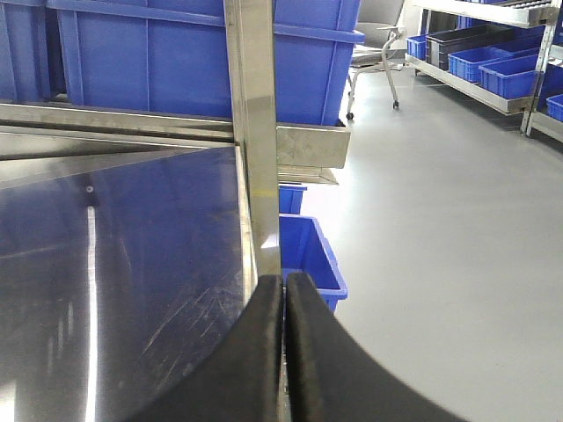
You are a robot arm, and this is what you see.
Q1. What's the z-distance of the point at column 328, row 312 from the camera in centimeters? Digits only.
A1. 9.5

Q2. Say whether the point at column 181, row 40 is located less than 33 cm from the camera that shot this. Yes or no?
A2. no

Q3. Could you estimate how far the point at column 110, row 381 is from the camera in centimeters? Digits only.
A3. 28.1

